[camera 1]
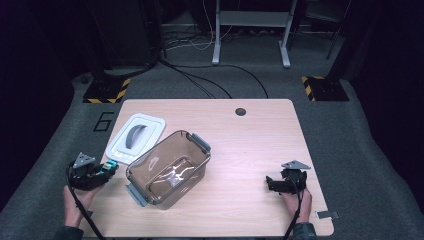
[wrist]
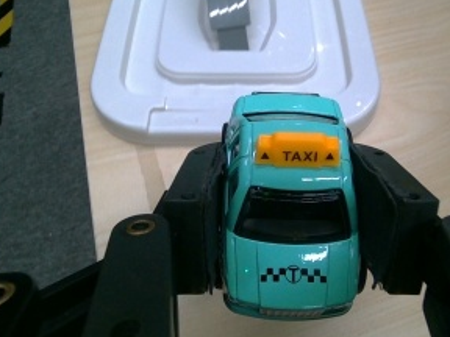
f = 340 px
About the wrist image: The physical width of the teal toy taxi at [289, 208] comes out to 0.03 metres.
